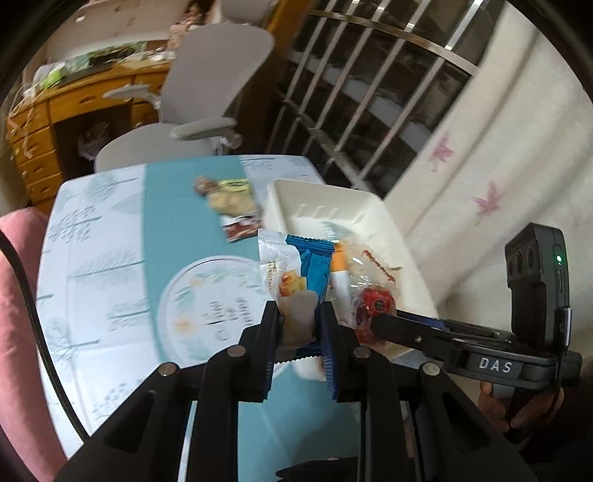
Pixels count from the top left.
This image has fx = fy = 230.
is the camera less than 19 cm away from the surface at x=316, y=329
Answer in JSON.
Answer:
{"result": true}
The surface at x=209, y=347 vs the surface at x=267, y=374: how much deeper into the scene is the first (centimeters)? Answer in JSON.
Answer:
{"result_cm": 20.3}
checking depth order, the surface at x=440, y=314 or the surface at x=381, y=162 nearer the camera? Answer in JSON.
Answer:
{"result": "surface at x=440, y=314"}
